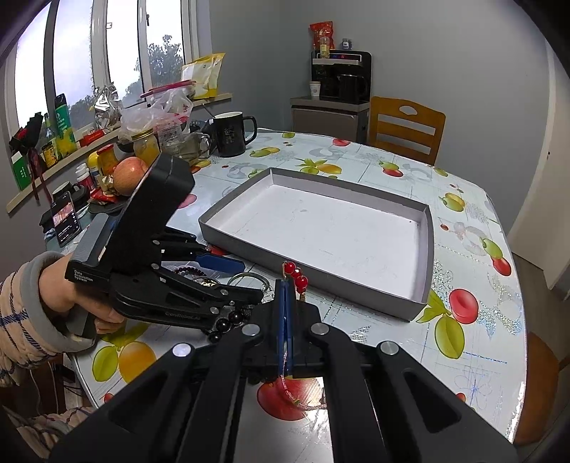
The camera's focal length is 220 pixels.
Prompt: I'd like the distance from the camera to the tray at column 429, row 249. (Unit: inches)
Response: 9.0 in

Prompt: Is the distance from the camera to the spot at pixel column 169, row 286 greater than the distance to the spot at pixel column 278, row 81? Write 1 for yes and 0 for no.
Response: 0

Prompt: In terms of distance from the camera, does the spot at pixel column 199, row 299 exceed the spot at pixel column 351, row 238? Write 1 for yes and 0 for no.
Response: 0

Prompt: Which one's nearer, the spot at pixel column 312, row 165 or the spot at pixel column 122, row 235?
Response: the spot at pixel column 122, row 235

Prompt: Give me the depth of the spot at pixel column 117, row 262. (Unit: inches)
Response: 4.5 in

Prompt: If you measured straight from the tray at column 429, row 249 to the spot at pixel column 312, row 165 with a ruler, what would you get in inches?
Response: 13.1 in

